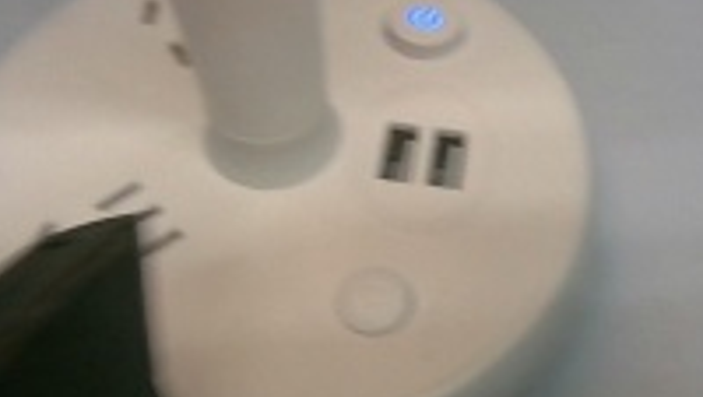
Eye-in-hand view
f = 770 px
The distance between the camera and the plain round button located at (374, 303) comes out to 12.3 cm.
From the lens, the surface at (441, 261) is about 12.7 cm away.
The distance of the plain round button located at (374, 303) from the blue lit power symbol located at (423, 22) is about 6.3 cm.
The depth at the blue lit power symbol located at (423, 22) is 15.5 cm.
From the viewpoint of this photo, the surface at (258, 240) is 13.0 cm away.
